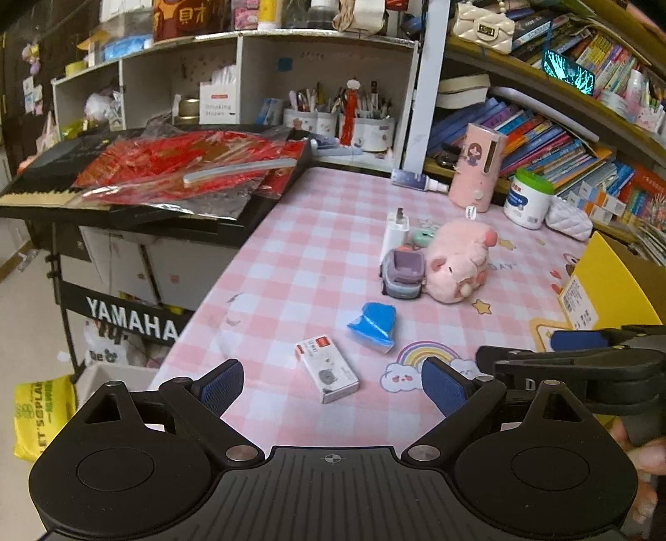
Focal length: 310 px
Give an estimate of the distance between the blue pack near column 374, row 326 and the pink checked table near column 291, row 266. Answer in millimeters. Roughly is fine.
139 mm
Find the true width of the small white box. Answer in millimeters. Roughly is fine.
32 mm
Nearer to camera: the white charger, or the blue pack?
the blue pack
